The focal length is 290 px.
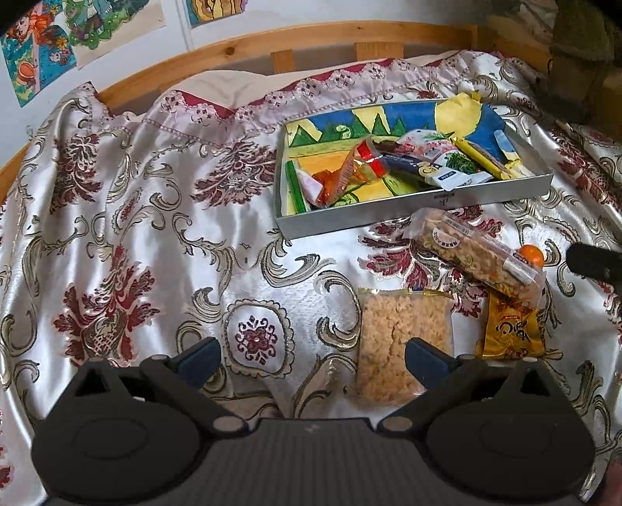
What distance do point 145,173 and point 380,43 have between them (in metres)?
0.57

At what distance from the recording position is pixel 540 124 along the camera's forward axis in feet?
1.06

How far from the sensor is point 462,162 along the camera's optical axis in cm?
31.0

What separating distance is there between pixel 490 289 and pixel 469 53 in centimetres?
55.0

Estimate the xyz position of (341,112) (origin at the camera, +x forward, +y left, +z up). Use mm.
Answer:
(444, -49, 272)

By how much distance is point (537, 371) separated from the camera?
2.78 inches

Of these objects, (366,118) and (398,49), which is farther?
(398,49)

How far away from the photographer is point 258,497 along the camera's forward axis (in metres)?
0.04

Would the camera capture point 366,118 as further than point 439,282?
Yes

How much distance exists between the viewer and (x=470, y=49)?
1.641ft

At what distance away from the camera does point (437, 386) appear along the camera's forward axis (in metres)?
0.08

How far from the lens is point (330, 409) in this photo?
0.635 ft

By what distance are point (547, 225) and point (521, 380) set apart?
331 millimetres

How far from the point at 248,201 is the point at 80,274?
9.46 inches

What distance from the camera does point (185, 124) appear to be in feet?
1.41

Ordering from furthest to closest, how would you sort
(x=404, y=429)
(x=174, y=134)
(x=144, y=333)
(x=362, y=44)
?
(x=362, y=44), (x=174, y=134), (x=144, y=333), (x=404, y=429)

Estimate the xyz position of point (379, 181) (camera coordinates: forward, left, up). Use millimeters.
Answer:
(354, -85, 114)

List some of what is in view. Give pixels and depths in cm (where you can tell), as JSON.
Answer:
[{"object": "long clear nut bar", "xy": [478, 253]}, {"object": "satin bedspread", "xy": [156, 241], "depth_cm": 29.3}, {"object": "gold packet", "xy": [511, 331], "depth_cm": 20.0}, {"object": "shallow grey box", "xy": [388, 209], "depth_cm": 29.5}]
